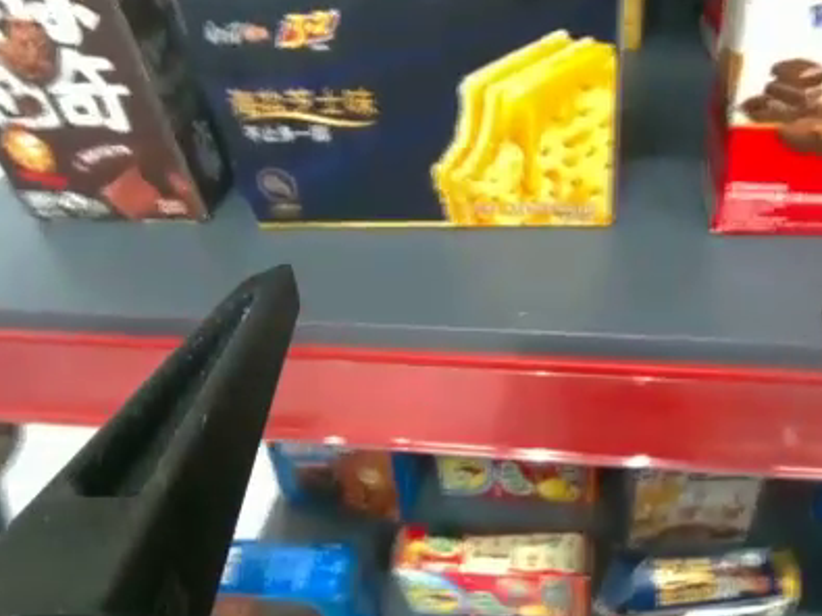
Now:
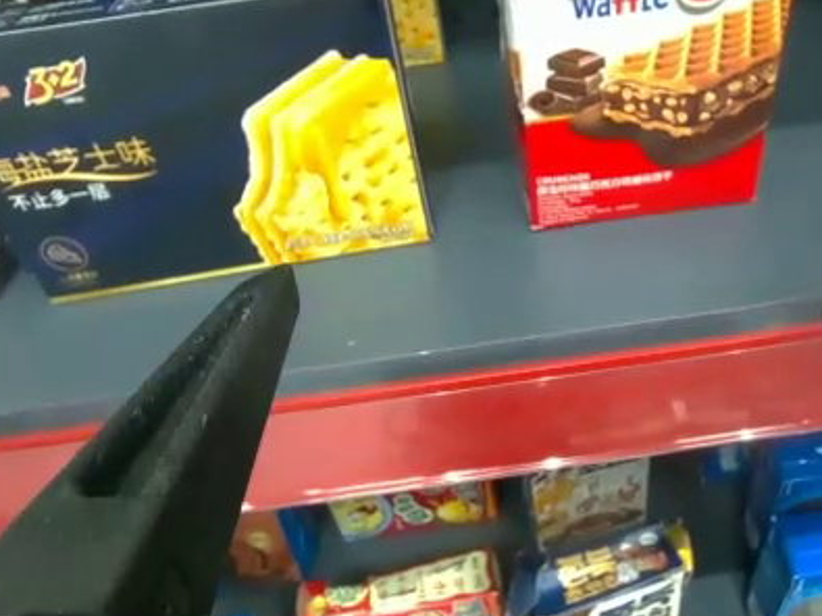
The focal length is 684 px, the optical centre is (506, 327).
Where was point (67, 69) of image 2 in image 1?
[322, 19]
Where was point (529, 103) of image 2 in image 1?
[741, 106]
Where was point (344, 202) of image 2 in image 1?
[536, 177]
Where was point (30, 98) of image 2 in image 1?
[282, 41]
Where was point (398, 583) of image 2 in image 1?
[492, 546]
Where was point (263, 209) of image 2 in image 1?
[459, 171]
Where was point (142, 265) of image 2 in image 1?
[340, 206]
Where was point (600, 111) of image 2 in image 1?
[812, 125]
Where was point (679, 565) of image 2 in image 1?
[780, 593]
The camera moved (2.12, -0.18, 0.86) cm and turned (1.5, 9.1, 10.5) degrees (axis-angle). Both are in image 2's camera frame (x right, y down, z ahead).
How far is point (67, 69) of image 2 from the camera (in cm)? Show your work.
Same point in image 1: (322, 19)
Lens distortion: small
Without the rotation = (322, 19) rotated by (-1.5, -9.1, -10.5) degrees = (147, 72)
Disparity in x = 147 - 67 = 80 px
Pixels from centre = 147 - 506 = -359 px
Depth = (focal length * move right - pixels from centre * move ahead) / disparity = (684 * 2.12 - (-359) * 0.86) / 80 = (1450.08 - (-308.74)) / 80 = 1758.82 / 80 = 22.0 cm
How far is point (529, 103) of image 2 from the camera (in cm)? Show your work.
Same point in image 1: (741, 106)
Lens distortion: small
Without the rotation = (741, 106) rotated by (-1.5, -9.1, -10.5) degrees = (584, 105)
Disparity in x = 584 - 529 = 55 px
Pixels from centre = 584 - 506 = 78 px
Depth = (focal length * move right - pixels from centre * move ahead) / disparity = (684 * 2.12 - 78 * 0.86) / 55 = (1450.08 - 67.08) / 55 = 1383 / 55 = 25.1 cm
